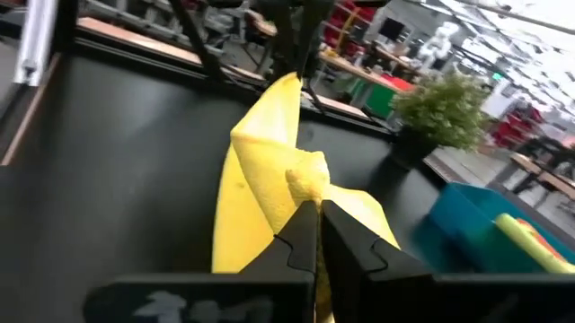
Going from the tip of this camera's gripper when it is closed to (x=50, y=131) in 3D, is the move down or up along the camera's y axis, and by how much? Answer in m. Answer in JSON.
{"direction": "up", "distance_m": 0.048}

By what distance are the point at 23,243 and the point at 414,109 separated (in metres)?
0.577

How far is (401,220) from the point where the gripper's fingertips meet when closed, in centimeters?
37.3

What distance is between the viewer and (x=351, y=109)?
78.1cm

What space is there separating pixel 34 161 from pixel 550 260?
546 millimetres

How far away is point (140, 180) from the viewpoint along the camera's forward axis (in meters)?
0.266

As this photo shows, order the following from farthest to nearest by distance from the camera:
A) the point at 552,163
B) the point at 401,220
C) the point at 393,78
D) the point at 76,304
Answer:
the point at 393,78
the point at 552,163
the point at 401,220
the point at 76,304

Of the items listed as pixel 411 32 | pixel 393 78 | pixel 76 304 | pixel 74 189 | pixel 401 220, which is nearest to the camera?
pixel 76 304

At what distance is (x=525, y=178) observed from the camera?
264.7 cm

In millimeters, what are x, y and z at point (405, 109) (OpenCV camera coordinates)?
(229, -106, 573)

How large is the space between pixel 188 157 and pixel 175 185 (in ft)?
0.169

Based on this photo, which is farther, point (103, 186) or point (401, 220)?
point (401, 220)

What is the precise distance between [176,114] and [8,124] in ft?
0.550

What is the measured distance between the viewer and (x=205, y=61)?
47.2 cm

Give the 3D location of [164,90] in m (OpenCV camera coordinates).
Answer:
(-0.181, -0.107, 0.423)

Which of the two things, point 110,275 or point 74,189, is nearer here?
point 110,275

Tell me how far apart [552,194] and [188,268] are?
11.893ft

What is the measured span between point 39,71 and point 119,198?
0.198 m

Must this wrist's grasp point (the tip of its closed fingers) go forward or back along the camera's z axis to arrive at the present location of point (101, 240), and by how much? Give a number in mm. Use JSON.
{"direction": "forward", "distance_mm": 96}

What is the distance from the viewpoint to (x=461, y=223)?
44.7 cm

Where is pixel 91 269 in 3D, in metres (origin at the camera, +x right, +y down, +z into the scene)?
(-0.128, 0.069, 0.187)

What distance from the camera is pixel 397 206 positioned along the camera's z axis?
47.0 cm

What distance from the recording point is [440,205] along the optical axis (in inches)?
18.96

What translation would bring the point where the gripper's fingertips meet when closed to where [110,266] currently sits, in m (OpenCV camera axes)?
(-0.130, 0.051, 0.084)

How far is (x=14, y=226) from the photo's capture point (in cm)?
18.6

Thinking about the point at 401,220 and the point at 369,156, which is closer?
the point at 401,220

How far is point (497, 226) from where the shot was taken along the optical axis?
15.78 inches
